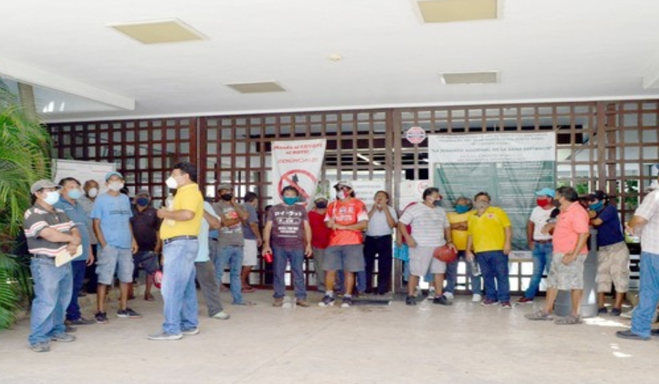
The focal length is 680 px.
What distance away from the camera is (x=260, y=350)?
17.7ft

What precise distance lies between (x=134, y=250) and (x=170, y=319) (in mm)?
1561

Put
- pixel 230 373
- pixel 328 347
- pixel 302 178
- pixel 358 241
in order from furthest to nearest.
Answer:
1. pixel 302 178
2. pixel 358 241
3. pixel 328 347
4. pixel 230 373

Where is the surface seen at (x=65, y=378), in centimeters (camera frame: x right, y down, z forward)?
(-176, 124, 446)

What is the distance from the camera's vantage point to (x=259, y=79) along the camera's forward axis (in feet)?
24.9

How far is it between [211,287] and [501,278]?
135 inches

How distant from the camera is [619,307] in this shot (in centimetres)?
727

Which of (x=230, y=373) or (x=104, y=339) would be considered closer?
(x=230, y=373)

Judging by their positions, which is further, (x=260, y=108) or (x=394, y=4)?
(x=260, y=108)

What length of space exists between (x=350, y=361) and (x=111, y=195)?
10.2ft

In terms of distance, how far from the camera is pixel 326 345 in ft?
18.4

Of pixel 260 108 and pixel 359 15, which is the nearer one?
pixel 359 15

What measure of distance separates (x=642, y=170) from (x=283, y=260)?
4.62m

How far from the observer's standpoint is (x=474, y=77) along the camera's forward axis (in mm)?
7577

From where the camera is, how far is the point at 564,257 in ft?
21.4

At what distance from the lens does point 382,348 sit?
18.0 ft

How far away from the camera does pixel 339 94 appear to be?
8.38m

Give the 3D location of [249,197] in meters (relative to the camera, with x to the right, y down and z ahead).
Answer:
(-1.04, 0.07, 8.88)

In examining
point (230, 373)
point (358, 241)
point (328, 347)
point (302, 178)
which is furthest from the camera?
point (302, 178)

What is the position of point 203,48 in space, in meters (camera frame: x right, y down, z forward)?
(-1.16, -1.32, 6.29)

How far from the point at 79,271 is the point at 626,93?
263 inches

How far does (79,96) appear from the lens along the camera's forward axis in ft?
26.1

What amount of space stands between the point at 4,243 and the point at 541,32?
16.9 ft
